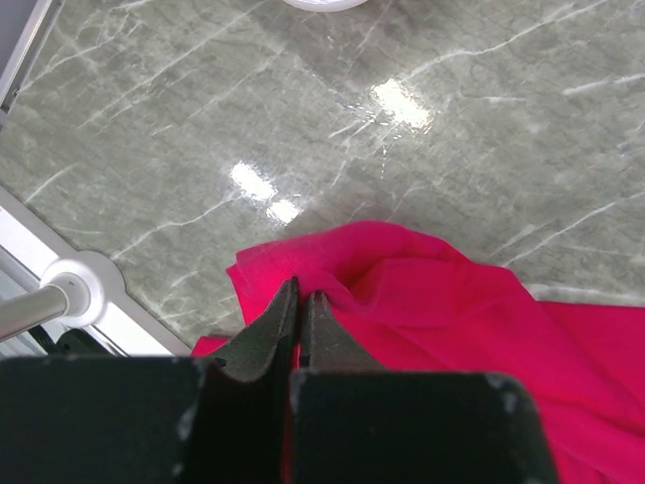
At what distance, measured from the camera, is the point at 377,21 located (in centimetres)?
25.3

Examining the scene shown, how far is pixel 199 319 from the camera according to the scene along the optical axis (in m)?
0.323

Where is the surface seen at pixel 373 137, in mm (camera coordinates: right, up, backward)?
(36, 73, -269)

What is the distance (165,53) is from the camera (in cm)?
28.1

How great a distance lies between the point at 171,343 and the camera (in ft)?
1.057

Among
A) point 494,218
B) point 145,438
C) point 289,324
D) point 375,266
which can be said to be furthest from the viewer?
point 494,218

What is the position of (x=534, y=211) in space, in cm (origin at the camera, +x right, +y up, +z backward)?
(14.3, 2.2, -26.2)

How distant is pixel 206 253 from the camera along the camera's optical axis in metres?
0.309

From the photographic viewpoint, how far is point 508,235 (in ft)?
0.880

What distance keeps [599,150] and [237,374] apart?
275 millimetres

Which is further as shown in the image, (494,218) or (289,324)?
(494,218)

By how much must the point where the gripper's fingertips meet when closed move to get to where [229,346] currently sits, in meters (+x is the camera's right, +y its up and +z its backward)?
(-0.014, -0.005, 0.063)

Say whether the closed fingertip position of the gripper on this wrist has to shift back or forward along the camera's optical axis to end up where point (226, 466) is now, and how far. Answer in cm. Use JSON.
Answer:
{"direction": "back", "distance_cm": 10.2}

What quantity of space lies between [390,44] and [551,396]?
248mm

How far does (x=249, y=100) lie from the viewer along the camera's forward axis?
278mm

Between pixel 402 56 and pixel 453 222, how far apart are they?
4.51 inches

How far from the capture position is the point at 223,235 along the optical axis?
0.304 m

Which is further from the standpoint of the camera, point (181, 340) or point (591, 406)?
point (181, 340)

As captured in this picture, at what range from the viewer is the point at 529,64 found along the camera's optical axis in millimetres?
244

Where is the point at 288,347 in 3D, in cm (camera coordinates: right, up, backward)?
(-0.7, -2.3, -8.9)

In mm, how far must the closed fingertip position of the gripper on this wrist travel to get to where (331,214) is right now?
143

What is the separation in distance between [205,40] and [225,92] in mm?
37

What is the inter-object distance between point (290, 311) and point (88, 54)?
291 millimetres

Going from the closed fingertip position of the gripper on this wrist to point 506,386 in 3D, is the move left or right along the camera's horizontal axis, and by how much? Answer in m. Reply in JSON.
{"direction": "right", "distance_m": 0.021}

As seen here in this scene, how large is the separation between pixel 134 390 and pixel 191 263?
11.59 inches

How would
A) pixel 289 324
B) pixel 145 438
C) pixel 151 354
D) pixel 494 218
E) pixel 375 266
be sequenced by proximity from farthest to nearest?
pixel 151 354, pixel 494 218, pixel 375 266, pixel 289 324, pixel 145 438

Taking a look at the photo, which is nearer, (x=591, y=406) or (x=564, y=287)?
(x=591, y=406)
